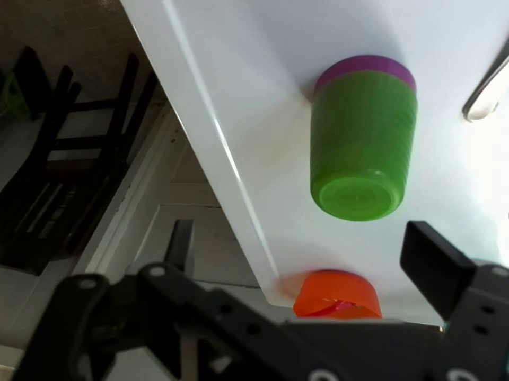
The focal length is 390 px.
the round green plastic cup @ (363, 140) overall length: 5 in
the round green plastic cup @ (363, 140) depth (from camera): 9 in
